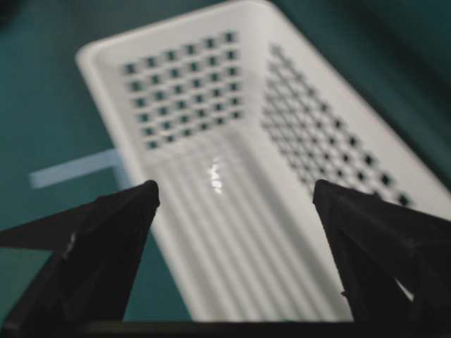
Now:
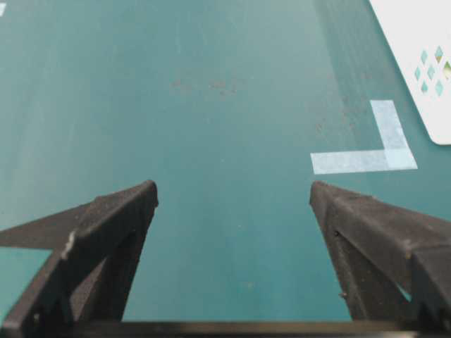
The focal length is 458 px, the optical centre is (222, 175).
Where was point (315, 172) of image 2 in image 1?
out of view
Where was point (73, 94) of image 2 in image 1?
out of view
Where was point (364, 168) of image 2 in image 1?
out of view
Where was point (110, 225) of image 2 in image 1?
on the gripper
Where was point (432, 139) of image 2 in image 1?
out of view
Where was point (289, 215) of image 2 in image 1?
out of view
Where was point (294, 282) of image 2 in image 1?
out of view
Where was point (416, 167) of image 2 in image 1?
out of view
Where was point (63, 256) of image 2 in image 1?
on the gripper
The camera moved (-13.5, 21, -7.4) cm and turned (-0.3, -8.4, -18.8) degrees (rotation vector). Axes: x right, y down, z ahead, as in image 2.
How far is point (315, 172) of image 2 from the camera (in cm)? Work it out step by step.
In image 1: out of view, so can't triangulate
Depth ~ 31.0 cm
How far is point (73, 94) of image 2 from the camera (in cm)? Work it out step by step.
In image 1: out of view, so can't triangulate
Depth ~ 34.0 cm
